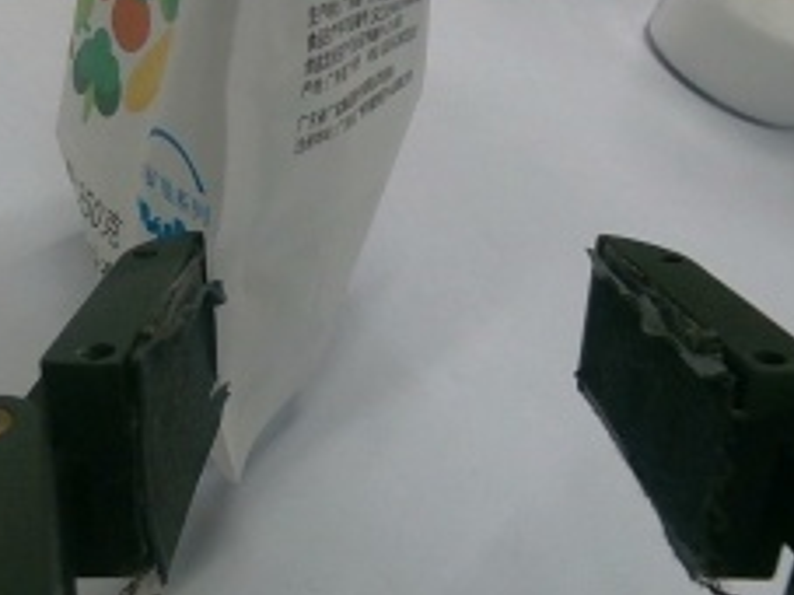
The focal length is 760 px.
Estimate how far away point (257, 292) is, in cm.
10.3
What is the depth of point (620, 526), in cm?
15.5
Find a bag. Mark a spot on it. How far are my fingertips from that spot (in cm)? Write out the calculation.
Where the fingertips would meet: pixel (383, 278), depth ≈ 10.8 cm
Bag: pixel (243, 82), depth ≈ 8.5 cm
Forward = object depth - fingertip depth = 8.5 - 10.8 = -2.3 cm
Right of the fingertips ≈ -1.7 cm
Down from the fingertips ≈ -2.1 cm
Distance = √(forward² + right² + down²) = √((-2.3)² + (-1.7)² + (-2.1)²) = 3.5 cm
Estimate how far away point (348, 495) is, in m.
0.141
